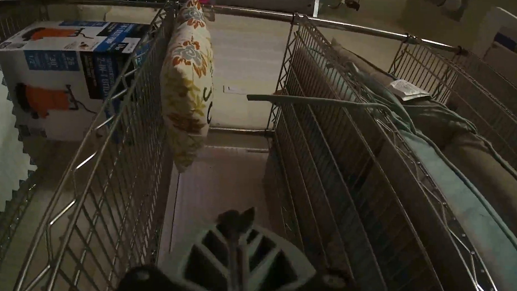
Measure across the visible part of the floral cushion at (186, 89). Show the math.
Physical size: about 41.3 cm
Edge pixels: (186, 2), (186, 168)
Apparent size = 168 - 2 = 166 px
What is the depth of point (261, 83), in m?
1.47
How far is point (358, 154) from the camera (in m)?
0.45
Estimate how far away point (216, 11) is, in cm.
72.7
